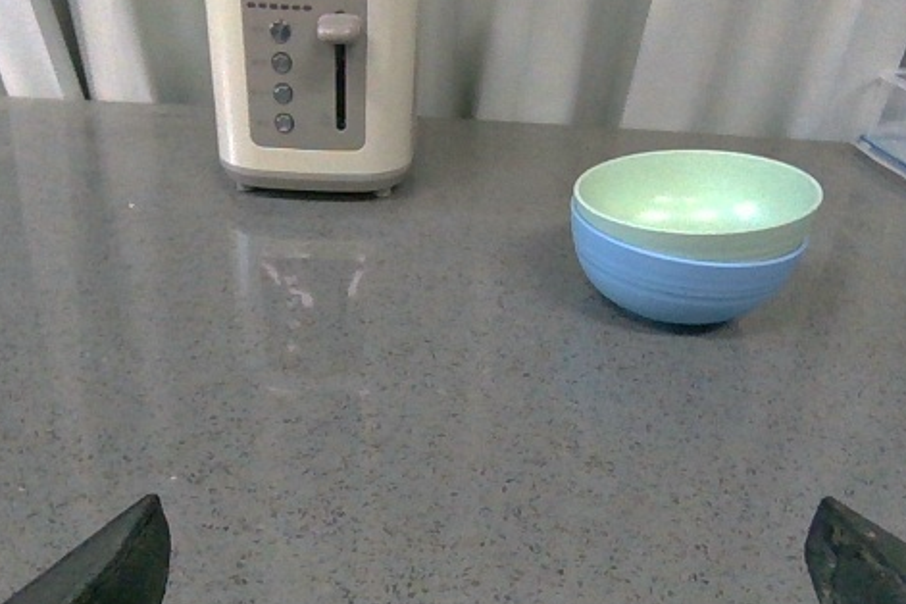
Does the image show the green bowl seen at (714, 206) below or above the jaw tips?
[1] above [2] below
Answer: 1
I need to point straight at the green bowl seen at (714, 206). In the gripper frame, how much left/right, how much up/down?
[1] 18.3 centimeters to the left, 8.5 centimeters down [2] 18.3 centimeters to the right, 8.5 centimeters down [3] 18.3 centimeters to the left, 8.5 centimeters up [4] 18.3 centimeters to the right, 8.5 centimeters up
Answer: 2
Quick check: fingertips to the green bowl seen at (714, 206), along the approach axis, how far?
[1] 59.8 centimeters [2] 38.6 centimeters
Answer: 2
